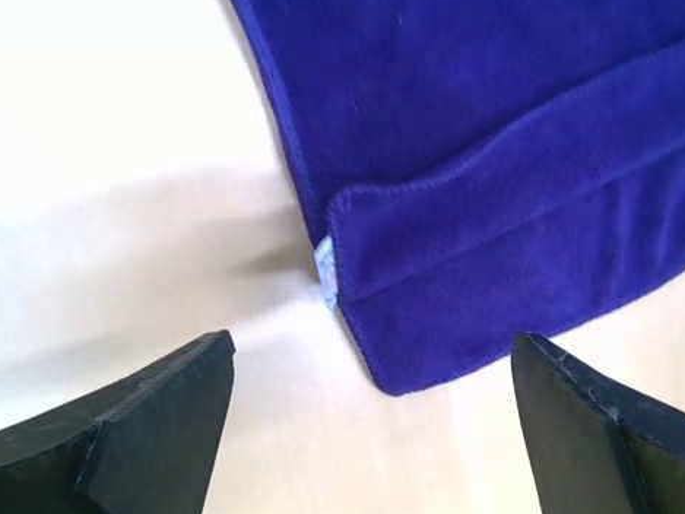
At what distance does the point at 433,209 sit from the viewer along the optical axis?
0.790 feet

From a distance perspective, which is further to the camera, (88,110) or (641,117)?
(641,117)

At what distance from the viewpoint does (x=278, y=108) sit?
219mm

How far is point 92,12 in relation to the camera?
202mm

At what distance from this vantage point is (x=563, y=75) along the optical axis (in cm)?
25.7

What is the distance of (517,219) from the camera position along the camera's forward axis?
10.08 inches

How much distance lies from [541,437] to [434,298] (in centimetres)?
13.5

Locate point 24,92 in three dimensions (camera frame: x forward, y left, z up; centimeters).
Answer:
(19.9, 10.4, 5.4)

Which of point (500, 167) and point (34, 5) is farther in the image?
point (500, 167)

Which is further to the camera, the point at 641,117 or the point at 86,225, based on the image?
the point at 641,117

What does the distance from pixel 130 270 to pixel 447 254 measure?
12.8cm

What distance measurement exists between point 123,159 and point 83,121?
17mm

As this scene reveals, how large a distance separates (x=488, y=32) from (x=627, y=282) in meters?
0.14

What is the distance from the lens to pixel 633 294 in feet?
0.94

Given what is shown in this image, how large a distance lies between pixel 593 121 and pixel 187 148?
18.1cm

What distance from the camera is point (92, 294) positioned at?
0.21m

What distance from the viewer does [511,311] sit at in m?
0.26

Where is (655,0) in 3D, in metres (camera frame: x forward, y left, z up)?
(0.269, -0.152, 0.125)

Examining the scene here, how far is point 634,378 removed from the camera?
0.986ft

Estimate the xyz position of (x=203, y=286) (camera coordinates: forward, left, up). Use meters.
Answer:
(0.224, 0.053, -0.012)

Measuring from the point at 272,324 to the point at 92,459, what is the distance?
0.15 m
